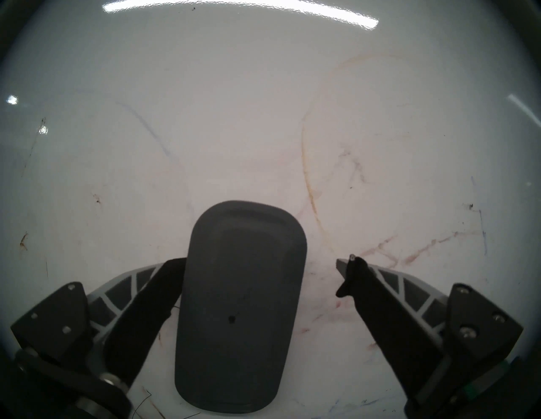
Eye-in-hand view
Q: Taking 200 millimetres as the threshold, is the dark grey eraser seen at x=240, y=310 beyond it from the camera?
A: no
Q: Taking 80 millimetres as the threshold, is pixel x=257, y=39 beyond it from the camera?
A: yes
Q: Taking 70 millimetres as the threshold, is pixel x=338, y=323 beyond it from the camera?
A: yes
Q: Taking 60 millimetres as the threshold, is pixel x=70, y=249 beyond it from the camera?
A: yes
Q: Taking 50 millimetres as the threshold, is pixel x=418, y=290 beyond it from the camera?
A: yes
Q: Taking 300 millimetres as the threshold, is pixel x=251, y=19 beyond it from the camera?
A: no
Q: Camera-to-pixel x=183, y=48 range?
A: 119 millimetres
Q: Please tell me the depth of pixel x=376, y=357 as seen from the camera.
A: 131 millimetres
